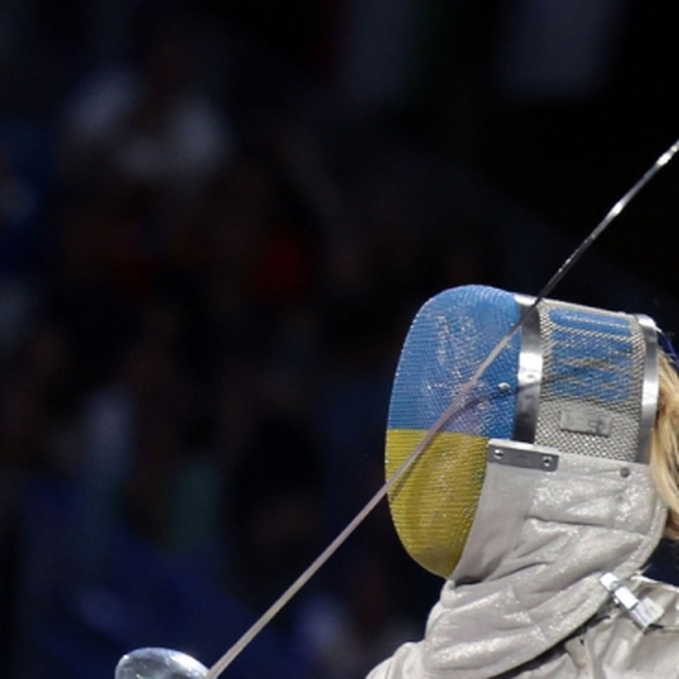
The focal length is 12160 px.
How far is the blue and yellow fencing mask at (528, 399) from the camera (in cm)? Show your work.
Opposite edges: (448, 290), (448, 578)
Physical size: about 25.1 cm
Size in pixels = 578 - 290 = 288 px
Distance = focal length * physical size / size in pixels = 12160 * 25.1 / 288 = 1059.8 cm
